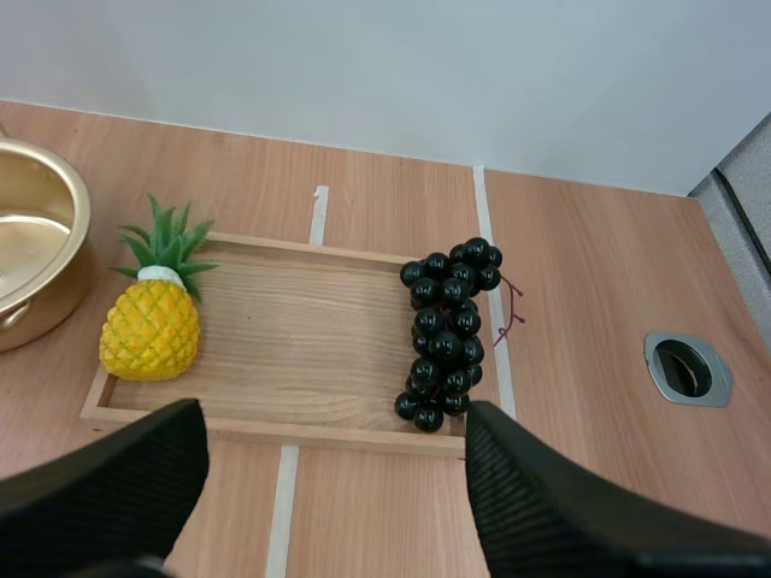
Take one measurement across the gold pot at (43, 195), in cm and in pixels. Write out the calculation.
Actual size: about 13.0 cm
Edges: (45, 151), (45, 331)
Size in pixels = 331 - 151 = 180 px
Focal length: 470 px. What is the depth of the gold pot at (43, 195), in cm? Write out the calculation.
Distance = focal length * actual size / size in pixels = 470 * 13.0 / 180 = 33.9 cm
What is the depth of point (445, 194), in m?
0.485
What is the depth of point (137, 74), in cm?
42.8
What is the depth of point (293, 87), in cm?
43.6
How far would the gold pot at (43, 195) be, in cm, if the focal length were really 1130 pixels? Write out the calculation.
Distance = focal length * actual size / size in pixels = 1130 * 13.0 / 180 = 81.6 cm
